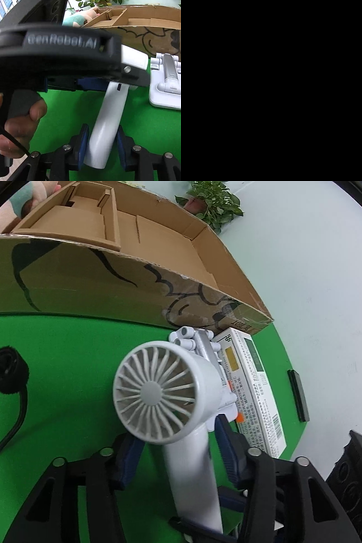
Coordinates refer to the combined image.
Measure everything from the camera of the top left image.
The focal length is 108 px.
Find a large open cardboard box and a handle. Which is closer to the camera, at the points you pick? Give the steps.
Large open cardboard box: pixel (161, 35), depth ≈ 14.1 cm
Handle: pixel (105, 126), depth ≈ 10.2 cm
Depths: 10.2 < 14.1
Closer to the camera: handle
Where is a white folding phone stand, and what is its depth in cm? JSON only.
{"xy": [170, 86], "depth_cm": 11.9}
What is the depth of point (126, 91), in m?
0.120
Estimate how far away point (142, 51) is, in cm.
18.8
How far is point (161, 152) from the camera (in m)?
0.098
